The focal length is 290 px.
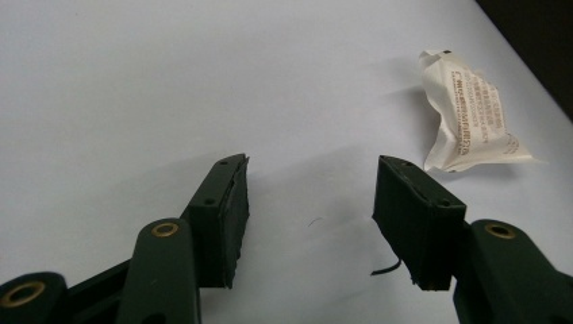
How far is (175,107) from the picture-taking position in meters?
0.120

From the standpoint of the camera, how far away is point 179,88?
123 millimetres

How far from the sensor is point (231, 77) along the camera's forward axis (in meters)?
0.129

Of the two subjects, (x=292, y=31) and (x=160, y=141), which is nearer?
(x=160, y=141)

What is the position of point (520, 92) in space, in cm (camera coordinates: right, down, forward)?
(12.3, -3.6, 15.2)

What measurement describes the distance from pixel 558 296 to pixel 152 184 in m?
0.113

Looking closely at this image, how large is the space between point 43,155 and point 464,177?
0.559 ft

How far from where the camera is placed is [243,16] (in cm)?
14.1

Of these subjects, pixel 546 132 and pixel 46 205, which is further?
pixel 546 132

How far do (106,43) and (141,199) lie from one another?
72 millimetres

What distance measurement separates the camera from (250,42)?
0.448 feet

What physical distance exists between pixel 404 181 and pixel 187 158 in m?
0.079

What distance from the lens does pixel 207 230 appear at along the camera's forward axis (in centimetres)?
6.8

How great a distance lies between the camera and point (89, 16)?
0.421 ft

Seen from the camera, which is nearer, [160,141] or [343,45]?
[160,141]

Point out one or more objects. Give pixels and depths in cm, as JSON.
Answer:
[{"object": "packet", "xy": [469, 118], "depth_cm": 11.9}]

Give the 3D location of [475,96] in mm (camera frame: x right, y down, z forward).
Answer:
(78, -27, 120)

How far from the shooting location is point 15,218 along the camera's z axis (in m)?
0.099
